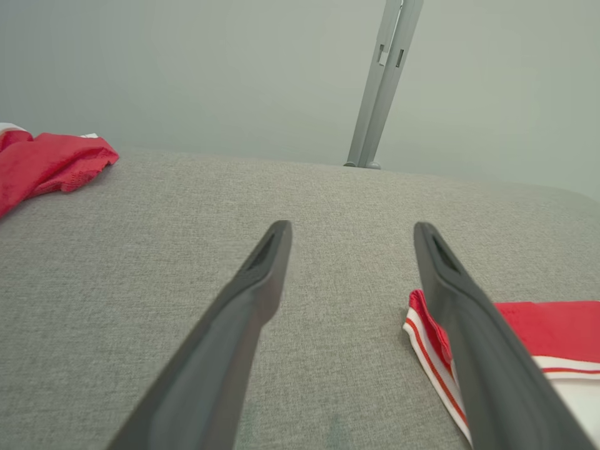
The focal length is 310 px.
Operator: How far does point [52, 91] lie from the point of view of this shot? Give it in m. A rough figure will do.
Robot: 0.58
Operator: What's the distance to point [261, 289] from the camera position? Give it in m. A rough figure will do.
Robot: 0.08
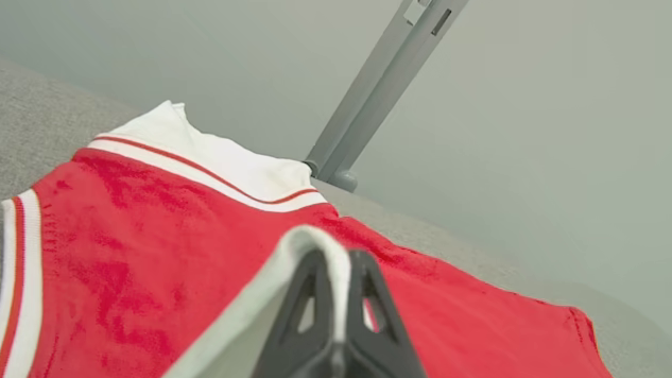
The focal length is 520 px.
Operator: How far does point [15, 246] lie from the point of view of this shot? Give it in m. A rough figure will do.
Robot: 0.21
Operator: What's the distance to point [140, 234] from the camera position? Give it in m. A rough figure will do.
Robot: 0.26
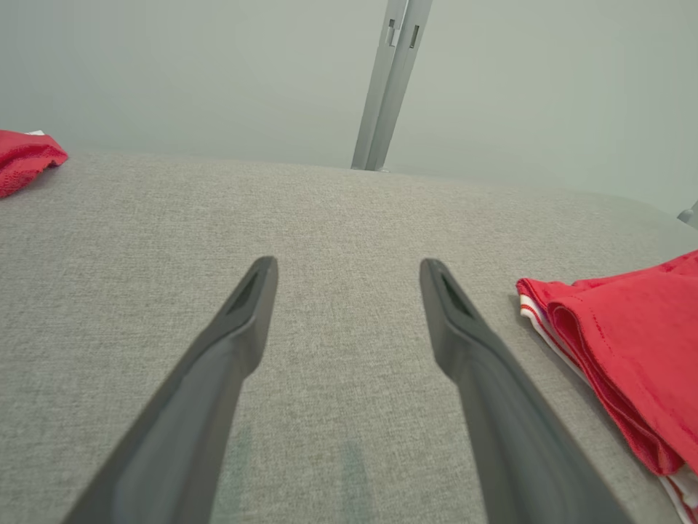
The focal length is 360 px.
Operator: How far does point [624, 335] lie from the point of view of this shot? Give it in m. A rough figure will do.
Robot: 0.21
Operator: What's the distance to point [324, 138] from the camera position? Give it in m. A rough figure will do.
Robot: 0.66
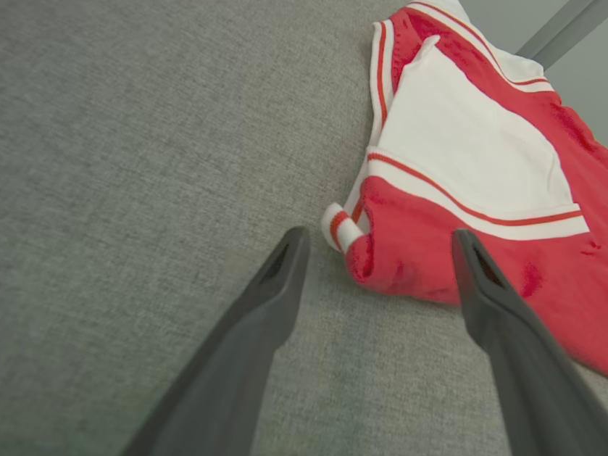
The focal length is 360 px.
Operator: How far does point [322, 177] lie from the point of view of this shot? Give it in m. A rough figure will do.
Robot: 0.15
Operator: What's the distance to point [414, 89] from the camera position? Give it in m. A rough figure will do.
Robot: 0.18
